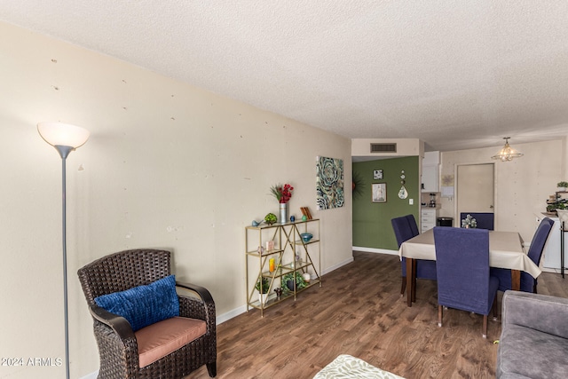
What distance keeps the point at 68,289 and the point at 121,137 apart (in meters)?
1.17

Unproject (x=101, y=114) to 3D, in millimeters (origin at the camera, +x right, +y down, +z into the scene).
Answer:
(-1387, -567, 2135)

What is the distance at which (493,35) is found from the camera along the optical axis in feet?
6.13

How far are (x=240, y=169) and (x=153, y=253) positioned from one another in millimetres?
1338

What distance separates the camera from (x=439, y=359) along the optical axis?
2.24 metres

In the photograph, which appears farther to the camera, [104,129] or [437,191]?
[437,191]

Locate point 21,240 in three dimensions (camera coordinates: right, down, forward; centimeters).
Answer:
(-165, 32, 177)

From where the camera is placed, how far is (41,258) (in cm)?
184

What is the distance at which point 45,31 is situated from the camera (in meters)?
1.83

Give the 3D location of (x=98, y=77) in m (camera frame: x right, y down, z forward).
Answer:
(-1.40, -0.84, 2.12)

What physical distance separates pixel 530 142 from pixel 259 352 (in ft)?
22.9

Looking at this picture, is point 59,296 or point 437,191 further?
point 437,191

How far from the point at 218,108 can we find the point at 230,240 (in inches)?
56.3

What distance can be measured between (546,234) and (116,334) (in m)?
3.64

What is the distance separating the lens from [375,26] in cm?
177

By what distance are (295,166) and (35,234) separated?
292 centimetres

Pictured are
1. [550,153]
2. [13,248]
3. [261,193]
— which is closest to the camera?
[13,248]

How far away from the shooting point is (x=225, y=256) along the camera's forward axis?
119 inches

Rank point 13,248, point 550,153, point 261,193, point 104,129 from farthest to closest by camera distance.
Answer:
point 550,153
point 261,193
point 104,129
point 13,248

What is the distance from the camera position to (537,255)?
272cm

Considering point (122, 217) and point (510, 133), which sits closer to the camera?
point (122, 217)

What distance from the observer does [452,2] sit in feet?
5.10

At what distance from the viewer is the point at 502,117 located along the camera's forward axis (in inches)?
156
